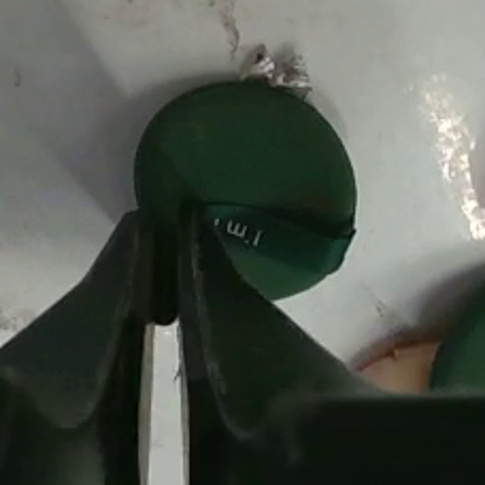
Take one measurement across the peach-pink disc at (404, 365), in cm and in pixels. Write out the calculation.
Physical size ≈ 1.5 cm
Edge pixels: (364, 365), (430, 365)
Size in pixels = 430 - 364 = 66 px
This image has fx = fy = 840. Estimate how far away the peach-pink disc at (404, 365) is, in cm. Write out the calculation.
Distance = focal length * physical size / size in pixels = 840 * 1.5 / 66 = 19.1 cm
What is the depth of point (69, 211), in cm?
15.0
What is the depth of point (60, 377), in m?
0.08
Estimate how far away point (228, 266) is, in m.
0.12
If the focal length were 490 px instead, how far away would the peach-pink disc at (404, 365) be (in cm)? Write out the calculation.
Distance = focal length * physical size / size in pixels = 490 * 1.5 / 66 = 11.1 cm
